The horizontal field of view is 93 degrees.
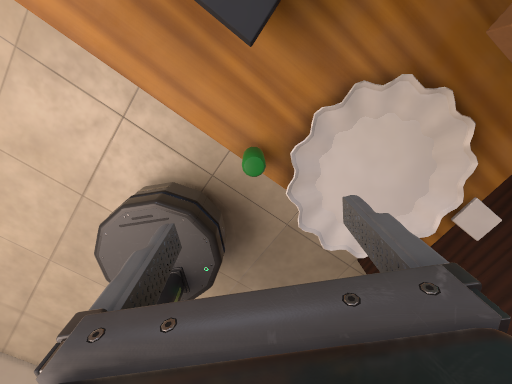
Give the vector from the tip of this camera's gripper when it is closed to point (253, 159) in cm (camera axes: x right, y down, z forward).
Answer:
(-0.6, -6.2, 14.6)

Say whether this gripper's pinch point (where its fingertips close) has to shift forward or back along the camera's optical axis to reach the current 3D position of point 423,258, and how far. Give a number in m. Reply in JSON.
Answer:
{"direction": "back", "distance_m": 0.070}

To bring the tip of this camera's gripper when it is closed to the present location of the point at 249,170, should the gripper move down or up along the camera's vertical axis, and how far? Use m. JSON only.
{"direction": "up", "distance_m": 0.048}

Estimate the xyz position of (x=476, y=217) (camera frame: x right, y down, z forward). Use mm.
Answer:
(364, 42, 400)

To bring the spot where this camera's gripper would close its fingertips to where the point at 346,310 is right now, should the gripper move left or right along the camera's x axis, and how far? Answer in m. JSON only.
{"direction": "right", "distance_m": 0.021}

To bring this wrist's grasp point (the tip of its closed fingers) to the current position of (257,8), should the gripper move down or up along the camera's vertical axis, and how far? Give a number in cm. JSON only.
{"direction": "up", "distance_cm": 19.9}

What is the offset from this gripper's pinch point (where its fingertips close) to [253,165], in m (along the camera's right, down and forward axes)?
(-0.006, -0.055, 0.149)

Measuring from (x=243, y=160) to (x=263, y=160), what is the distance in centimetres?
2.6

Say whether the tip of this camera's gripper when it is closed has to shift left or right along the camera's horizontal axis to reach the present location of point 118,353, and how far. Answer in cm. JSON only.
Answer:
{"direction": "left", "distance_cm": 3.7}

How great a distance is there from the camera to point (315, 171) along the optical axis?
1.197ft

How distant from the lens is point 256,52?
0.315m

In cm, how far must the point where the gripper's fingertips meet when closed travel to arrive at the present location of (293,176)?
22.5

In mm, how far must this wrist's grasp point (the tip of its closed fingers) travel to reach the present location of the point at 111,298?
91

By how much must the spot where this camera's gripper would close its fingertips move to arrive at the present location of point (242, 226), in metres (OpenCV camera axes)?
(-0.072, 0.156, 1.080)

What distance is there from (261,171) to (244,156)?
32 mm

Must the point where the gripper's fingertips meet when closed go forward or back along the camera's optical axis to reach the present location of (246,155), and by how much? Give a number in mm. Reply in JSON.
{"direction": "forward", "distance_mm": 152}

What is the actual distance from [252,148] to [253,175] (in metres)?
0.049

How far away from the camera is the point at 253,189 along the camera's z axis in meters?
1.171

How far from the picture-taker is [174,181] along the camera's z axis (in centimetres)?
114.9

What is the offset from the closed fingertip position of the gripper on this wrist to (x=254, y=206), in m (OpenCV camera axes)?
(-0.010, 0.051, 1.041)
